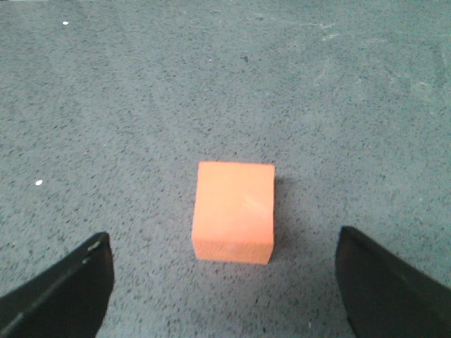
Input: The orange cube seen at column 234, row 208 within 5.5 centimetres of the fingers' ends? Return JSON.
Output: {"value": false}
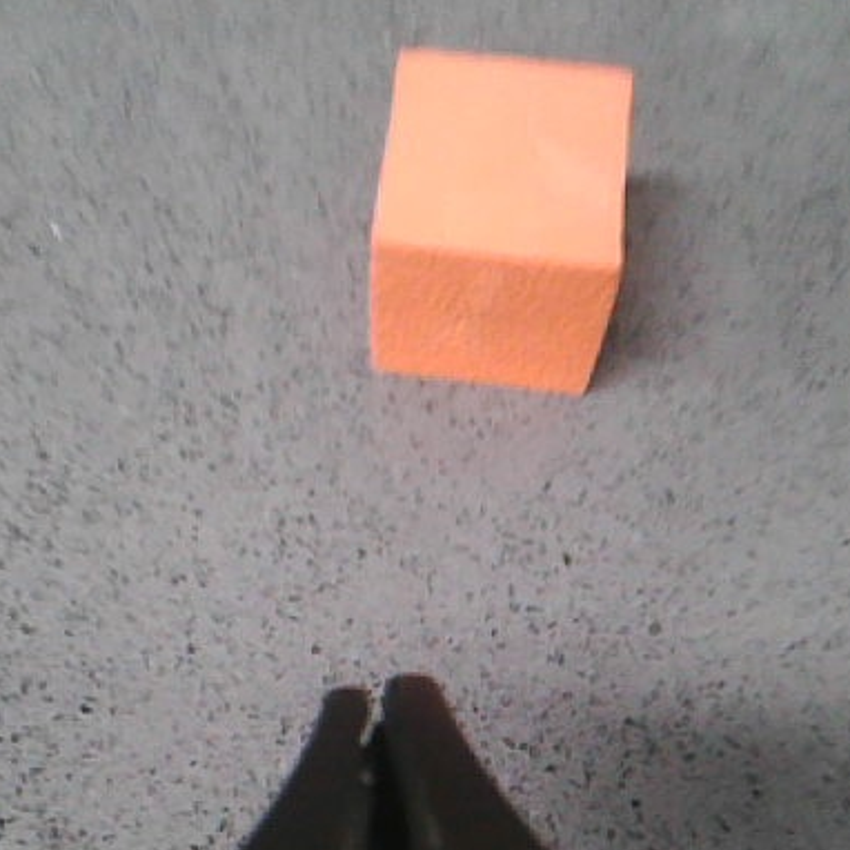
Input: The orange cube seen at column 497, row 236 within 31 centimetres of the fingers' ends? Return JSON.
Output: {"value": true}
